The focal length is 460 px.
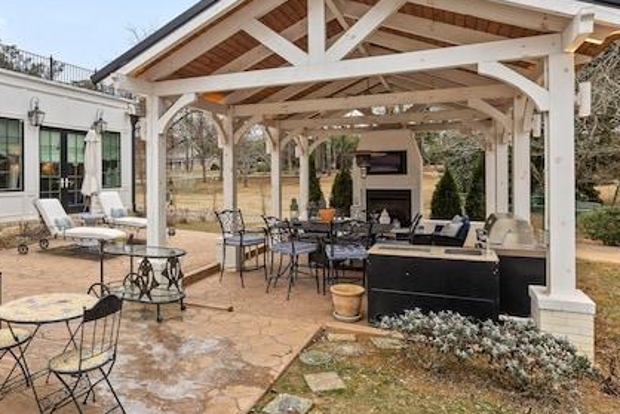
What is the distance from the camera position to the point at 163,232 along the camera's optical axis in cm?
603

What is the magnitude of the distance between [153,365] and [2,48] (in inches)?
415

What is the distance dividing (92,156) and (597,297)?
9.41 meters

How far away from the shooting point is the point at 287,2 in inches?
206

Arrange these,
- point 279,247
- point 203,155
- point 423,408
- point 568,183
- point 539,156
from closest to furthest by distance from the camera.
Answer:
1. point 423,408
2. point 568,183
3. point 279,247
4. point 539,156
5. point 203,155

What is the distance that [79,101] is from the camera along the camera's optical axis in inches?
460

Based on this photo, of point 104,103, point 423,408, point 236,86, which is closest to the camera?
point 423,408

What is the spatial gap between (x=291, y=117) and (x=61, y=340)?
6.76 meters

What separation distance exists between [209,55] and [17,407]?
4494mm

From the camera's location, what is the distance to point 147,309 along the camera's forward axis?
541cm

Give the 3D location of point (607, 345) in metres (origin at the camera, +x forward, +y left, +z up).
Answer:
(5.18, -2.95, -1.35)

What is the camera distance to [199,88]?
553cm

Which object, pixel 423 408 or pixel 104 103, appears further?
pixel 104 103

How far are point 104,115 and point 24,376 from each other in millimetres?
10708

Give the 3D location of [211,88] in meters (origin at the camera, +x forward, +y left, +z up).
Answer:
(5.48, 1.24, 1.49)

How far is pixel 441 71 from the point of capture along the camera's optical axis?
24.6 feet

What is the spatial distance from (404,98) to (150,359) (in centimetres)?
512

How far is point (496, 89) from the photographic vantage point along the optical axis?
664 cm

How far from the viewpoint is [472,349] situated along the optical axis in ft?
13.9

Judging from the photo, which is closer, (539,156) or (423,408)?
(423,408)

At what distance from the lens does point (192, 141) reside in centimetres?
2502

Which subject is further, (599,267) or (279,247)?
(599,267)

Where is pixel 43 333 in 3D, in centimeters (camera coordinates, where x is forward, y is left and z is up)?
(455, 277, -130)
